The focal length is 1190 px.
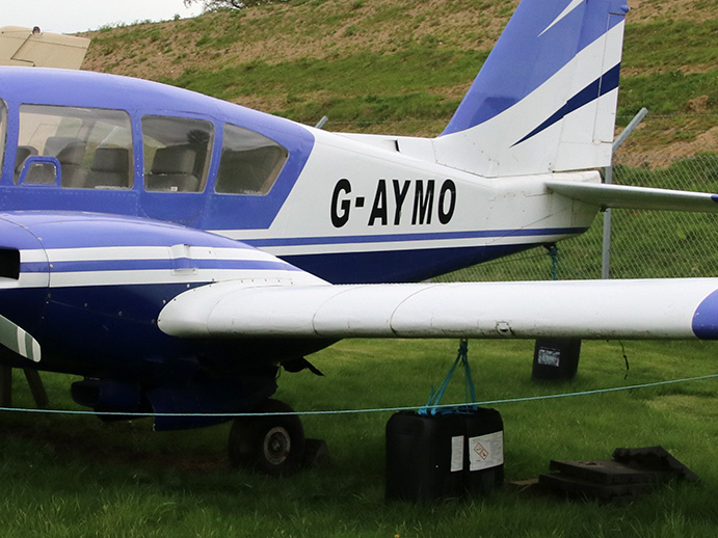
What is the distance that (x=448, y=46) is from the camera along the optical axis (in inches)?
1394

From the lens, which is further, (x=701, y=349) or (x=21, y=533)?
(x=701, y=349)

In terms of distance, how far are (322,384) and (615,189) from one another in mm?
2977

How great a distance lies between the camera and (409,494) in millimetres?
6534

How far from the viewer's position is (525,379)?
11322 millimetres

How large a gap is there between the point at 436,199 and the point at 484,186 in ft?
1.91

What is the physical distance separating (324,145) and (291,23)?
1350 inches

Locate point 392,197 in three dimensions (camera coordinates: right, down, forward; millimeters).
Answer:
(246, -549, 9247)

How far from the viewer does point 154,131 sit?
762cm

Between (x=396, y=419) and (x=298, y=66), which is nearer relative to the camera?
(x=396, y=419)

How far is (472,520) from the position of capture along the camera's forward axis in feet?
20.3

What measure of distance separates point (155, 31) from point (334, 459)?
40417 mm

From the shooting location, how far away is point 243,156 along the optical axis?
8.15 meters

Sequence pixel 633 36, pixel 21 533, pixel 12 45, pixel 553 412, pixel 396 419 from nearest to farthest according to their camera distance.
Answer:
pixel 21 533, pixel 396 419, pixel 553 412, pixel 12 45, pixel 633 36

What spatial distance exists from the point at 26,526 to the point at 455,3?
34.7 meters

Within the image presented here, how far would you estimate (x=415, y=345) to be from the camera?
524 inches

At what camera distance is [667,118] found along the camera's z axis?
26.1 m

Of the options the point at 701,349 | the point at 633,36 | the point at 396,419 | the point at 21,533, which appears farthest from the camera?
the point at 633,36

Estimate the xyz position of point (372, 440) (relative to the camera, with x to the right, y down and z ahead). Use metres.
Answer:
(0.09, 1.19, 8.27)

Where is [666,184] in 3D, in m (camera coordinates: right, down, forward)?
(5.15, -1.43, 20.84)

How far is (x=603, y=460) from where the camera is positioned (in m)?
7.55

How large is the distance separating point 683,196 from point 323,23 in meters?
33.2

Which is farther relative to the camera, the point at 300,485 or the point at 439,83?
the point at 439,83
